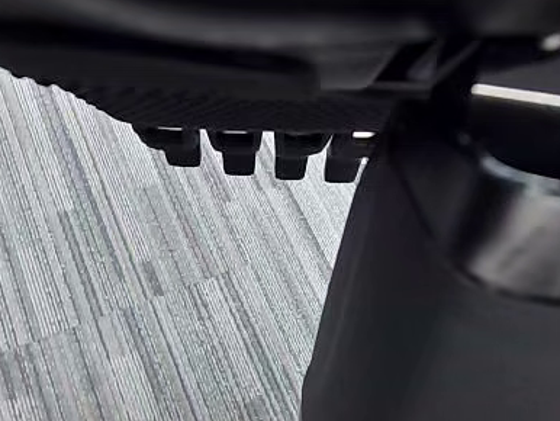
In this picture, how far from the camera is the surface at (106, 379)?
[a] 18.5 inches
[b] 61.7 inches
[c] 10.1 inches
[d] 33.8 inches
a
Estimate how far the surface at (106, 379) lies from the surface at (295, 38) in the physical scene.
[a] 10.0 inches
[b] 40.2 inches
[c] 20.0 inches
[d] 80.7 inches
c
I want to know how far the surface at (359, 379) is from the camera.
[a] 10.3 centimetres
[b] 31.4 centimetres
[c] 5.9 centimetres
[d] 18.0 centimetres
c
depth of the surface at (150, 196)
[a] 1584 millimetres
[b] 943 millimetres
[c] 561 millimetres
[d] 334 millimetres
c
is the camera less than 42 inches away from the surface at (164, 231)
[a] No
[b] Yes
b
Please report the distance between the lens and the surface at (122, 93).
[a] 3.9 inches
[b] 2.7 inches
b
